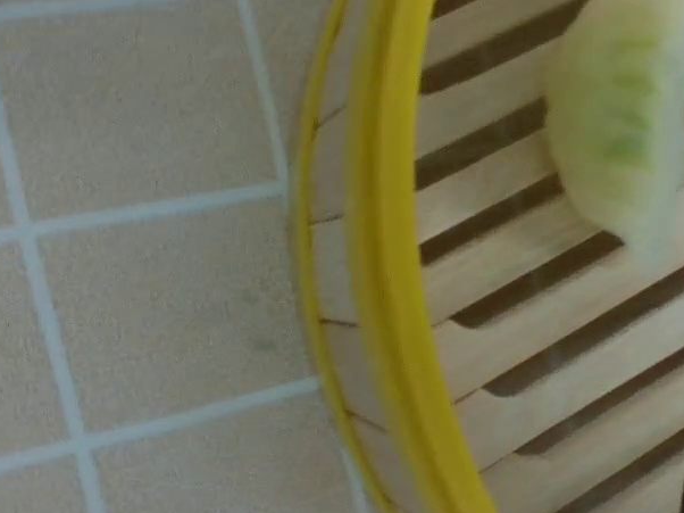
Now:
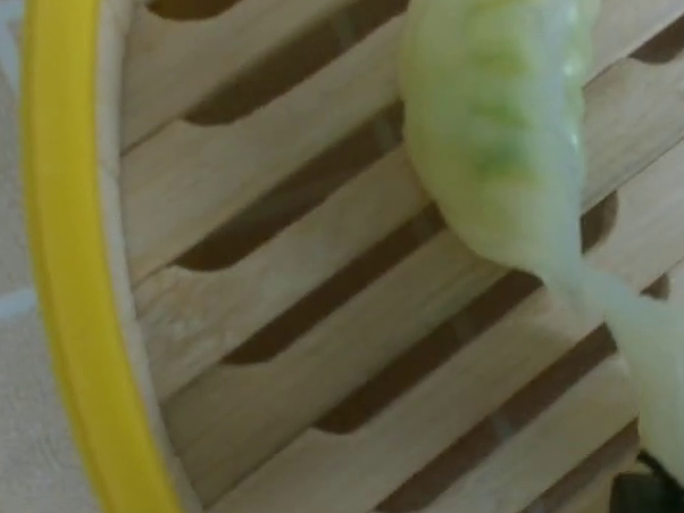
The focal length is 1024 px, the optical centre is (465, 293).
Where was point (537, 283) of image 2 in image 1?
[620, 244]
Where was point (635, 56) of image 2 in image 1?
out of view
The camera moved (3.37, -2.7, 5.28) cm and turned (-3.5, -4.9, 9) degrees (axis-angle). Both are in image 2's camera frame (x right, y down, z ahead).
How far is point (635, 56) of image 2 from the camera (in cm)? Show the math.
Same point in image 1: out of view, so can't triangulate
Estimated depth ~ 15.8 cm
